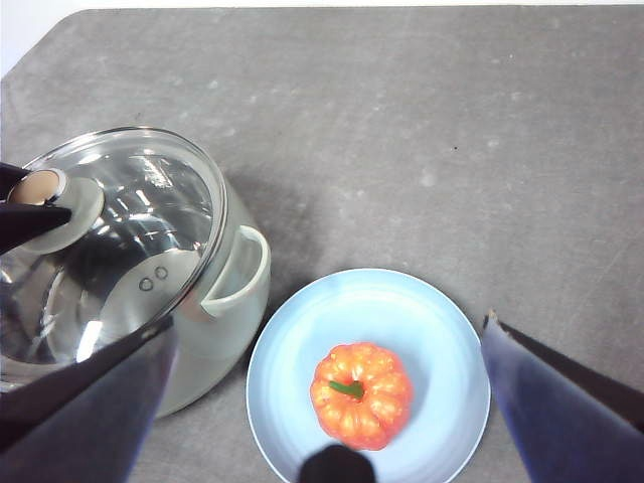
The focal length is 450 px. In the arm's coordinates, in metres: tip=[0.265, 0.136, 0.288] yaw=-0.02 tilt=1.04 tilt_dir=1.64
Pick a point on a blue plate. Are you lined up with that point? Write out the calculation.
Blue plate: pixel (387, 309)
Where the gripper would land if lowered straight down: below the image
Error right in the image ≈ 0.017 m
Error up in the image ≈ 0.146 m
Image right, in the arm's axes = (cos(yaw), sin(yaw)) = (cos(-0.02), sin(-0.02)) = (1.000, -0.020)
Image up, in the arm's axes = (-sin(yaw), cos(yaw)) = (0.020, 1.000)
Move = error right · image right + error up · image up = 0.017 · (1.000, -0.020) + 0.146 · (0.020, 1.000) = (0.020, 0.146) m
New position = tip + move = (0.265, 0.136) + (0.020, 0.146) = (0.285, 0.282) m
Distance to move = √(0.020² + 0.146²) = 0.147 m
Lined up (within 0.02 m)? 0.147 ≥ 0.02, so no
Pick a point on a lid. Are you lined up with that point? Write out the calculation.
Lid: pixel (144, 193)
Where the gripper would land if lowered straight down: below the image
Error right in the image ≈ -0.210 m
Error up in the image ≈ 0.249 m
Image right, in the arm's axes = (cos(yaw), sin(yaw)) = (cos(-0.02), sin(-0.02)) = (1.000, -0.020)
Image up, in the arm's axes = (-sin(yaw), cos(yaw)) = (0.020, 1.000)
Move = error right · image right + error up · image up = -0.210 · (1.000, -0.020) + 0.249 · (0.020, 1.000) = (-0.205, 0.253) m
New position = tip + move = (0.265, 0.136) + (-0.205, 0.253) = (0.060, 0.389) m
Distance to move = √((-0.205)² + 0.253²) = 0.326 m
Lined up (within 0.02 m)? 0.326 ≥ 0.02, so no
